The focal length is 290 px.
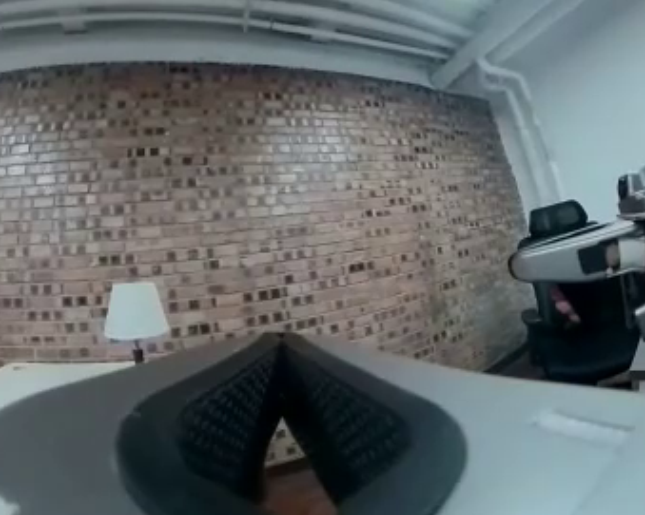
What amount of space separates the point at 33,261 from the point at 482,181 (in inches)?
120.89

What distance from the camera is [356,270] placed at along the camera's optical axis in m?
1.66

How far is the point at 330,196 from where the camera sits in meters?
1.63

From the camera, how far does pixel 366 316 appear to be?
1667mm

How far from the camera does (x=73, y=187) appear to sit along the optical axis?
3.416ft

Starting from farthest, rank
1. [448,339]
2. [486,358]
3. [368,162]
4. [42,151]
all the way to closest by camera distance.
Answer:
[486,358]
[448,339]
[368,162]
[42,151]

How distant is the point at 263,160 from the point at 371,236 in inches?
30.61

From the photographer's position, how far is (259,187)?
4.772 feet

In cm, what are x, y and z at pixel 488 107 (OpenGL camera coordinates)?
(176.0, 144.3, -253.7)

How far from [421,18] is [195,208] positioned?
6.316 ft

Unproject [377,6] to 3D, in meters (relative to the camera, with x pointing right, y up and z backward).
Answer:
(0.401, 1.496, -1.339)

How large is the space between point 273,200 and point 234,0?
1.13 m

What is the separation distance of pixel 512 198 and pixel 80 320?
328.4 cm

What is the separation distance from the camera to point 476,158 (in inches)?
90.13

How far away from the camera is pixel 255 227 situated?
4.694ft

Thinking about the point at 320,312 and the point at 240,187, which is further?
the point at 320,312

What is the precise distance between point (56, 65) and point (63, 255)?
113.0cm

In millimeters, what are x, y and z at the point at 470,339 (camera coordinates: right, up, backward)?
(1056, -607, -2021)

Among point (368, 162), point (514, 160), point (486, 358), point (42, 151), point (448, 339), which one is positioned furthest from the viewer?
point (514, 160)

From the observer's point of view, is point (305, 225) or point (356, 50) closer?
point (305, 225)

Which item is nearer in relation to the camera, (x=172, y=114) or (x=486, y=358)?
(x=172, y=114)

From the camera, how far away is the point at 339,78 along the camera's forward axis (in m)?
1.76

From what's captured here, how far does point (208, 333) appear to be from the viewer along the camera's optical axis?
1301 mm
